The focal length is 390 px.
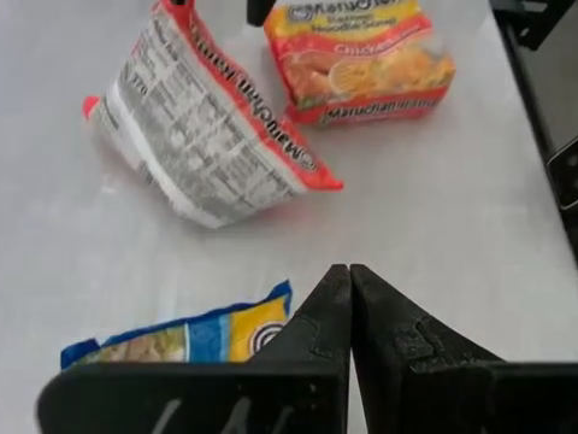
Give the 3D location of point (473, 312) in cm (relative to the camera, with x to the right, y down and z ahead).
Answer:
(11.4, 5.9, 23.1)

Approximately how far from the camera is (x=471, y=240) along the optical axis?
10.00 inches

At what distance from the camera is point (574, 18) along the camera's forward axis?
1769 mm

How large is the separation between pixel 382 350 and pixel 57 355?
0.665ft

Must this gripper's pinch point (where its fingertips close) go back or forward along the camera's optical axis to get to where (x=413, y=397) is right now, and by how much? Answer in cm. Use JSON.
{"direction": "back", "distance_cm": 5.3}

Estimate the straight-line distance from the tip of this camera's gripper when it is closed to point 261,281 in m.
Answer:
0.132

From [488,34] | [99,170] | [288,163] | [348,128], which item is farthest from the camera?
[488,34]

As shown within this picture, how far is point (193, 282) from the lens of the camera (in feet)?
0.760

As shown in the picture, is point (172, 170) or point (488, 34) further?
point (488, 34)

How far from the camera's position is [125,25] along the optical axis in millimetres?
329

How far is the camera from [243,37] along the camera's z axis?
332 millimetres

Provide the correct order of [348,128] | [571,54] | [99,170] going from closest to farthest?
1. [99,170]
2. [348,128]
3. [571,54]

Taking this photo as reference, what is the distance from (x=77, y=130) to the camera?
277mm

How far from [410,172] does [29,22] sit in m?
0.321

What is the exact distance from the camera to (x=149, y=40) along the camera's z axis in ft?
0.683

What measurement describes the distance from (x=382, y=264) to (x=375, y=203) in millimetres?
45

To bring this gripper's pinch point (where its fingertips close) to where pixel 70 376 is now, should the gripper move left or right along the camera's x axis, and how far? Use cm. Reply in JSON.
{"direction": "left", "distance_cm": 3.7}

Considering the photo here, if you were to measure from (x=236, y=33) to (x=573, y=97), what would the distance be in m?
1.725

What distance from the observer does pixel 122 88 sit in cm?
22.5

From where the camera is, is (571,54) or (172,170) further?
(571,54)

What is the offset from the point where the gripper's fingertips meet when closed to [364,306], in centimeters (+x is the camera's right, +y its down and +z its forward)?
(-0.2, -0.1, -2.8)

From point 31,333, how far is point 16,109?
6.35 inches

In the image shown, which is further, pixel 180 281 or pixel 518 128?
pixel 518 128

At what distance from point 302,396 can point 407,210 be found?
243mm

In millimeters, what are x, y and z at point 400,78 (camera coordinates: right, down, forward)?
(79, -97, 270)

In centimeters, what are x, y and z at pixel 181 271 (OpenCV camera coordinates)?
(-6.3, 3.2, 23.5)

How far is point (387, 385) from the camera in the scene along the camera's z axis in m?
0.068
